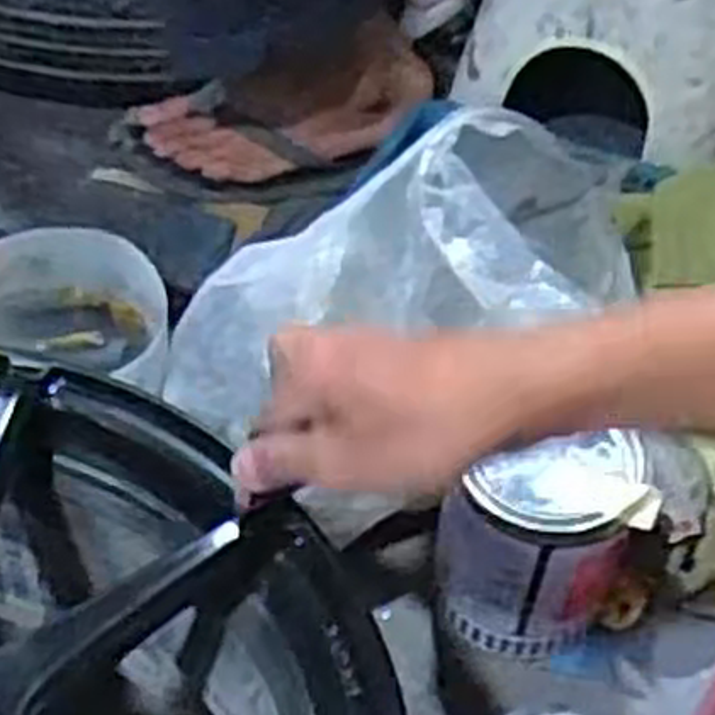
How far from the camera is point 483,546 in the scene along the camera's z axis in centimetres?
72.6

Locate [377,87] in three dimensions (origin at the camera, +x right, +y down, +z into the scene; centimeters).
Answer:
(1.3, -20.6, 101.4)

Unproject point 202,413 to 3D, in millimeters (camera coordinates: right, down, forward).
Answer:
(-95, 35, 771)

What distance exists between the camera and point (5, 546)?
2.120 feet

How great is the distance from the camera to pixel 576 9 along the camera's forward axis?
39.07 inches

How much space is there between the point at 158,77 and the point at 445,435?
0.668 meters

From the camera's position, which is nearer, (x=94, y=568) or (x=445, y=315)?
(x=94, y=568)

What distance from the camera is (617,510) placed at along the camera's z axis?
685mm

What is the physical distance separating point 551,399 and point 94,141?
699 millimetres

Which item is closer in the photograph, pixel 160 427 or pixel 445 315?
pixel 160 427

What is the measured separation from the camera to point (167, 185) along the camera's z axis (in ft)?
3.336

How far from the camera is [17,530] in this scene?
63.1 cm

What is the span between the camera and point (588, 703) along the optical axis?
2.520 ft

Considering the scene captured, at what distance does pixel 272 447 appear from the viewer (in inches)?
19.73

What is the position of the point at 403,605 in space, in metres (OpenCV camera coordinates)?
(0.028, 0.153, 0.777)

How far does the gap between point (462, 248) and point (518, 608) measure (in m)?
0.206

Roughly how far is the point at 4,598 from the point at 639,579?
383 millimetres

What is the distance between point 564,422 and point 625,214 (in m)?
0.537

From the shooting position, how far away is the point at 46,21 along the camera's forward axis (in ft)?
3.233

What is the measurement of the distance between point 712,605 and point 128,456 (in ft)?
1.319
